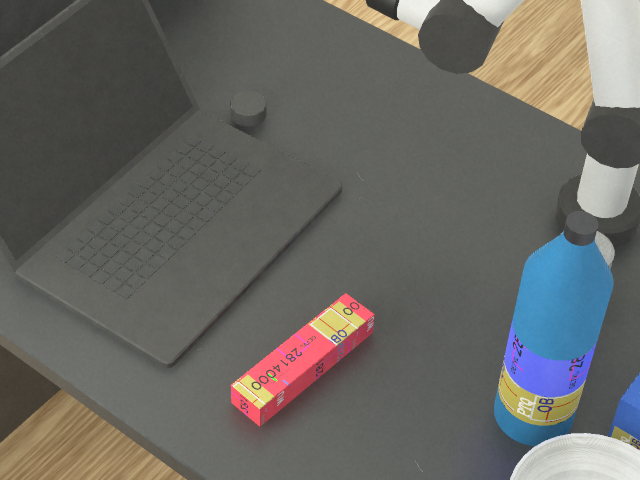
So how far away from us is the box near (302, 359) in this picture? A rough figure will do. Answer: 1.5 metres
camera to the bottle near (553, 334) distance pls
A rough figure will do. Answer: 1.3 metres
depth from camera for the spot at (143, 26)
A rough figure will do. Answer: 1.7 metres
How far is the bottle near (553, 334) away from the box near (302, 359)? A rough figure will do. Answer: 0.3 metres
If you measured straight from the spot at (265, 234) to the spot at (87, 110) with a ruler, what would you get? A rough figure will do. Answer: 0.3 metres
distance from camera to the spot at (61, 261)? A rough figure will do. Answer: 1.6 metres
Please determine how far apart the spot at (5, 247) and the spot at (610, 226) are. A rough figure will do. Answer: 0.7 metres
